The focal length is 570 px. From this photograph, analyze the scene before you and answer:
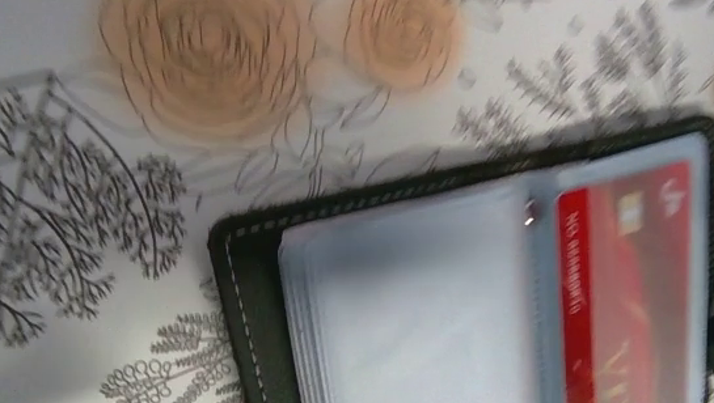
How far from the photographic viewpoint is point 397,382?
0.12 m

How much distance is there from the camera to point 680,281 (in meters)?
0.17

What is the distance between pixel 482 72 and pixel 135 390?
4.13 inches

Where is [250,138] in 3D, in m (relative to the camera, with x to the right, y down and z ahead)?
(-0.021, -0.013, 0.117)

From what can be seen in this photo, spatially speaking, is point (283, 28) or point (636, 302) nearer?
point (283, 28)

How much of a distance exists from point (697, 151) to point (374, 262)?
0.358ft

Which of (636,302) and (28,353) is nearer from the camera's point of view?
(28,353)

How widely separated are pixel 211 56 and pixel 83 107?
0.98 inches

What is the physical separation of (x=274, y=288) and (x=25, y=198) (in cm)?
4.7

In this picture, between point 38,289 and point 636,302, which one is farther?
point 636,302

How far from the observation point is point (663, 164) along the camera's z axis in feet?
0.51

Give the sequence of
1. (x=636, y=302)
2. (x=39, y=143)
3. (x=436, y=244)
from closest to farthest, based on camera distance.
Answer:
(x=39, y=143) < (x=436, y=244) < (x=636, y=302)

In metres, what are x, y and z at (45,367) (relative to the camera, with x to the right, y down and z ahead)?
(-0.058, 0.031, 0.106)

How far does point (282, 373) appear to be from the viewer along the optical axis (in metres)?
0.12

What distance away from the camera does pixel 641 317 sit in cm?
15.8

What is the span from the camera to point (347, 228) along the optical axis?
0.396ft

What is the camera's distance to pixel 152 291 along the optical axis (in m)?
0.11

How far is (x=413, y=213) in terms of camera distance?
126mm

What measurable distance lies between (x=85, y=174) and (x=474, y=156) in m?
0.09

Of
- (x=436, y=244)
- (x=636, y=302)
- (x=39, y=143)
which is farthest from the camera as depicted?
(x=636, y=302)

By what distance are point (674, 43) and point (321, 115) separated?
0.375ft

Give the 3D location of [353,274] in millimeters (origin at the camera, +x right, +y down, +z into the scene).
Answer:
(-1, 16, 121)

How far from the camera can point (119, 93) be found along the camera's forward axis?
0.11 meters
